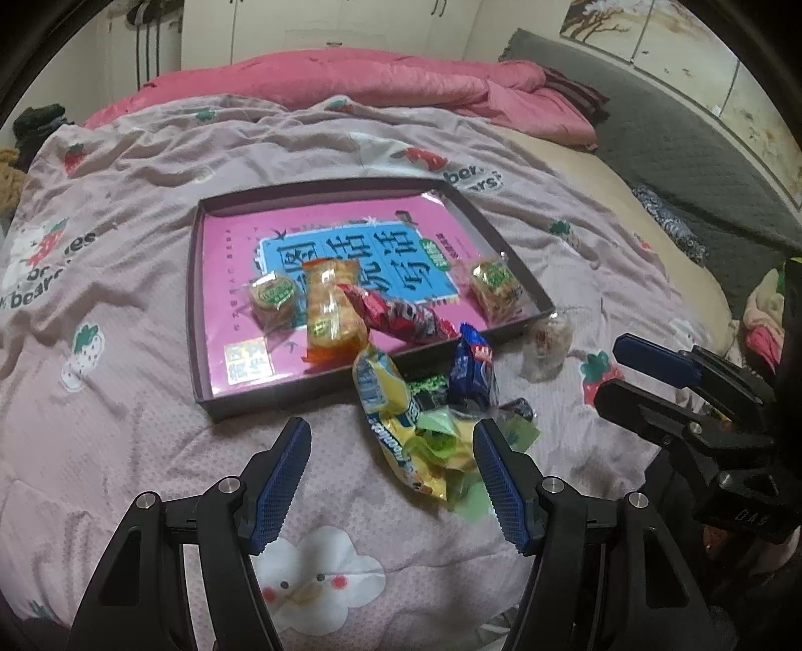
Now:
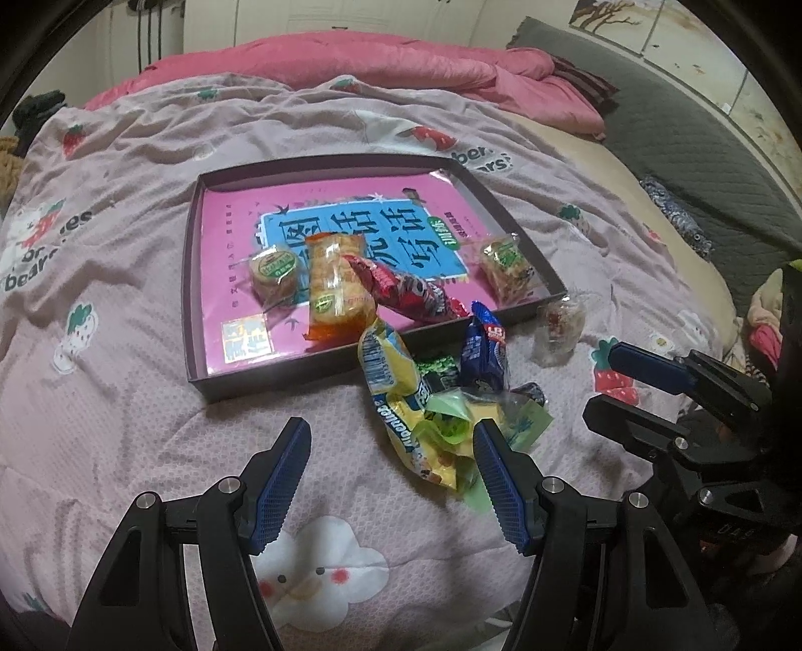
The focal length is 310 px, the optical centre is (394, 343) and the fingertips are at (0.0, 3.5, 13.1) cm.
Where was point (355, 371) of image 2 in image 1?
[350, 391]
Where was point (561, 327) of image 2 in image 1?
[548, 343]
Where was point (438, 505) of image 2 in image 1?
[431, 514]
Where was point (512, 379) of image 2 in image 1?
[500, 395]
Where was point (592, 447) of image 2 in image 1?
[580, 458]
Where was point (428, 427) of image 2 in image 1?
[418, 443]
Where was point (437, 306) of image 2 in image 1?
[427, 328]
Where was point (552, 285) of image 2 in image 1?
[540, 302]
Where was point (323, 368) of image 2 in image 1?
[321, 388]
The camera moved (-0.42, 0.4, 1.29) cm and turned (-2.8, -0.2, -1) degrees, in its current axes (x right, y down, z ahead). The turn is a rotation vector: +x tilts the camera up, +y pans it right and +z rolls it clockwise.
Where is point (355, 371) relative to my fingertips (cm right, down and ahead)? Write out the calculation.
In image 1: (350, 391)
Lens distortion: small
With the camera's turn undone = (350, 391) rotated by (2.8, 0.2, 1) degrees = (351, 375)
Shift in x = 351 − 355 = -4 px, too small to triangulate
Depth ≈ 19.8 cm
Right of the camera = (x − centre x) × depth ÷ focal length = (355 − 394) × 19.8 ÷ 310 = -2.5 cm
Down from the camera = (y − centre y) × depth ÷ focal length = (371 − 343) × 19.8 ÷ 310 = 1.8 cm
Offset = (right, down, depth) − fingertips = (-2.5, 1.8, 19.8) − (0.0, 3.5, 13.1) = (-2.5, -1.7, 6.7) cm
Between the fingers? no
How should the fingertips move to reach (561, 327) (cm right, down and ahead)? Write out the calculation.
In image 1: (548, 343)
Lens distortion: too large to triangulate
Depth ≈ 22.5 cm
Right of the camera ≈ 13.5 cm
Down from the camera ≈ -1.3 cm
Offset = (right, down, depth) − fingertips = (13.5, -1.3, 22.5) − (0.0, 3.5, 13.1) = (13.5, -4.8, 9.4) cm
Between the fingers? no
